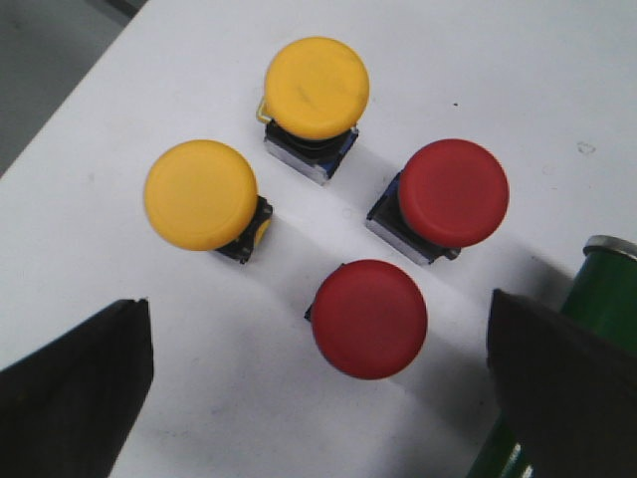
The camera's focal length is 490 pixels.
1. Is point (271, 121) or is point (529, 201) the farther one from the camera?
point (529, 201)
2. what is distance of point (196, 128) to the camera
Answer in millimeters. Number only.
244
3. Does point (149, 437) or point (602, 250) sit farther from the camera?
point (149, 437)
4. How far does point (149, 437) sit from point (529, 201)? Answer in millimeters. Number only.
211
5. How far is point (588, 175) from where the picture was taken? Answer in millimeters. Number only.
249
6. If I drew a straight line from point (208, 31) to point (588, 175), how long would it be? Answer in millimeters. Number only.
207
